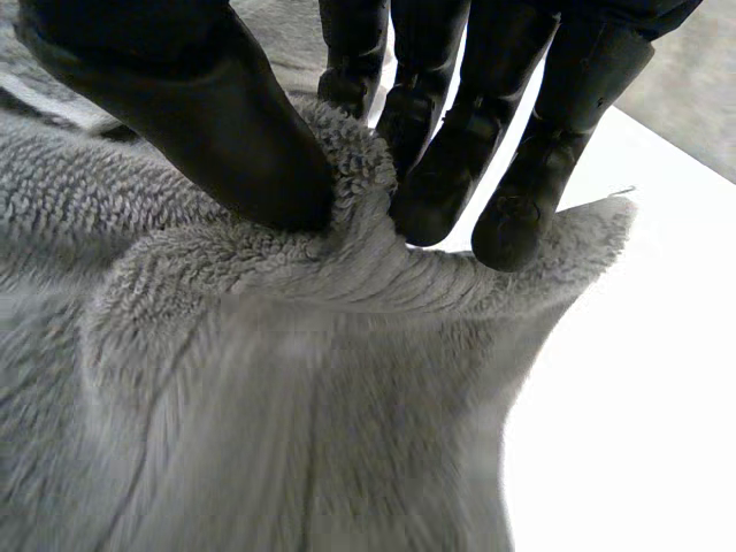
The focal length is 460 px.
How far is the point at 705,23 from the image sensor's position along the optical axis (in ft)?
1.66

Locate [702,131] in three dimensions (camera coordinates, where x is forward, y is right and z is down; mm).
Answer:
(531, 400, -166)

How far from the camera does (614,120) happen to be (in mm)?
559

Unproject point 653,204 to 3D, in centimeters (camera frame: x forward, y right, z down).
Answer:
(41.7, 26.9, -6.3)

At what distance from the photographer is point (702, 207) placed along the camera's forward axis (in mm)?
443

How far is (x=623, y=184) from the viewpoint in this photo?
1.415ft

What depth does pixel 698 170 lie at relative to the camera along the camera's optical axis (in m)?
0.51

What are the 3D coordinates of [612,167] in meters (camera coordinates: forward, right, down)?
(0.455, 0.251, -0.106)

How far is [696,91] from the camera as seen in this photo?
1.722ft

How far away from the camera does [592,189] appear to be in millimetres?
409

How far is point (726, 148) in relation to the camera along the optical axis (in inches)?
20.39

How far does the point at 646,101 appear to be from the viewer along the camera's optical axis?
565 millimetres
